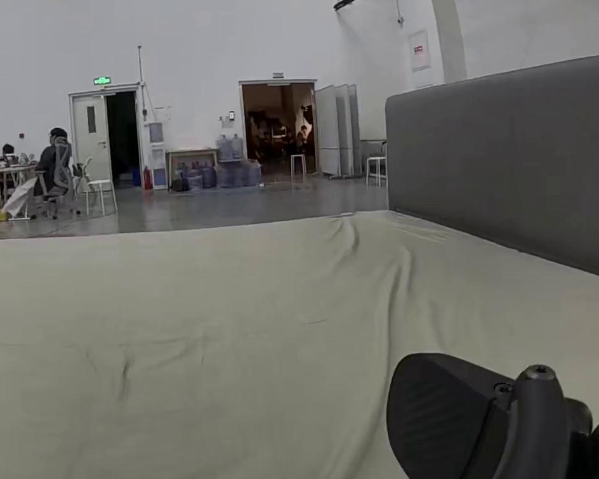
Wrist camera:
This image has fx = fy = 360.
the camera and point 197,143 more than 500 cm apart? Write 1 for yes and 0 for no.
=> 1
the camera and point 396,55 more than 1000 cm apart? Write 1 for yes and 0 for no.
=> 0
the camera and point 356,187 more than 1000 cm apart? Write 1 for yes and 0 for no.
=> 0
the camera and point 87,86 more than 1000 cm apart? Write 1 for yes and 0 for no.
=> 0
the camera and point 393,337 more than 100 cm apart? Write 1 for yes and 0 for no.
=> 0
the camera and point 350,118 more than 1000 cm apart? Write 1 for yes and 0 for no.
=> 0
